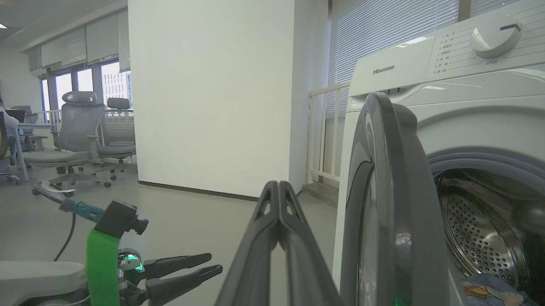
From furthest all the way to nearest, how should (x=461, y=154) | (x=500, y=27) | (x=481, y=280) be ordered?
1. (x=481, y=280)
2. (x=461, y=154)
3. (x=500, y=27)

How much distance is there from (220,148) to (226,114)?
29.7cm

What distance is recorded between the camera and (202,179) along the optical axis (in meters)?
1.872

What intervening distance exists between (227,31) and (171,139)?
41.40 inches

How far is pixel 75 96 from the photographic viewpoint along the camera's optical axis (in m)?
2.038

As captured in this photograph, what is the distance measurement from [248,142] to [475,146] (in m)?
1.536

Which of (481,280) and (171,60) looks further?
(171,60)

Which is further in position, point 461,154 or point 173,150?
point 173,150

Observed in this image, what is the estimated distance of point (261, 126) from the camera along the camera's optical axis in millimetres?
1682

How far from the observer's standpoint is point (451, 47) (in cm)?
29.8

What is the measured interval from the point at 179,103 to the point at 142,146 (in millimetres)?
581

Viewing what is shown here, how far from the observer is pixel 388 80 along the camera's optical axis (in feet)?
1.232

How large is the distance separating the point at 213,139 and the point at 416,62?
167.4cm

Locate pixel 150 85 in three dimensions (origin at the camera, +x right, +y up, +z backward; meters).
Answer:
(-1.141, 0.628, -1.931)

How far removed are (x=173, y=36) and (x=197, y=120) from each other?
74.4 cm

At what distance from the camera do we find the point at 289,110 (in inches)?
61.97

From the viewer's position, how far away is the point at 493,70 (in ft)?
0.838

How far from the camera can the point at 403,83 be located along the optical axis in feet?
1.161

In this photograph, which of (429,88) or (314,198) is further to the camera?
(314,198)

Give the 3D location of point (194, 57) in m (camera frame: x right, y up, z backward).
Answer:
(-0.658, 0.807, -1.753)

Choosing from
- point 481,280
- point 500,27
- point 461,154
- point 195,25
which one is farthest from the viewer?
point 195,25

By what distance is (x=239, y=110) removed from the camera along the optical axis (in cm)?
175.3

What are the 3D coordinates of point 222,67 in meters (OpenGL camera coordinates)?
(-0.404, 0.697, -1.699)
